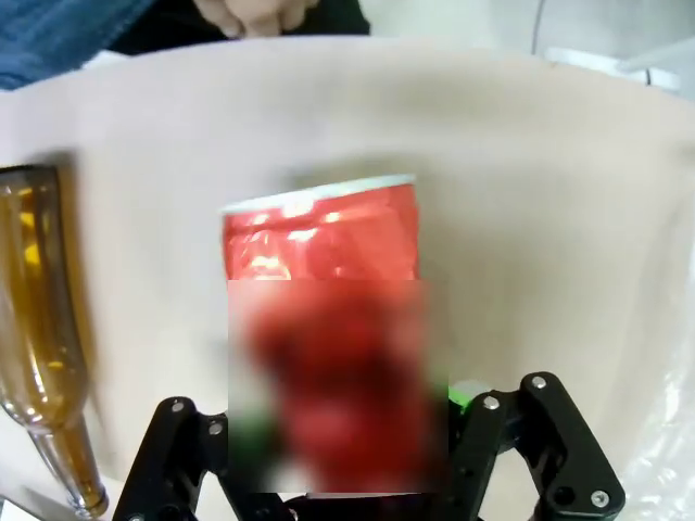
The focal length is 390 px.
**Question:** How far does the red can seen at <320, 234> lie from the point of view of this shot?
[a] 0.106 m
[b] 0.056 m
**Answer:** a

**Question:** Report the depth value at pixel <9, 203>.
[a] 0.209 m
[b] 0.391 m
[c] 0.112 m
**Answer:** c

**Question:** What's the camera depth reading for pixel <390, 294>?
[a] 0.052 m
[b] 0.204 m
[c] 0.406 m
[d] 0.103 m
**Answer:** d

**Question:** What's the depth of pixel <118, 257> in this frame?
[a] 0.078 m
[b] 0.151 m
**Answer:** b

**Question:** the depth at pixel <124, 233>?
[a] 0.148 m
[b] 0.220 m
**Answer:** a

**Question:** Tell me the distance from the camera to pixel <381, 364>.
[a] 0.171 m
[b] 0.099 m
**Answer:** b

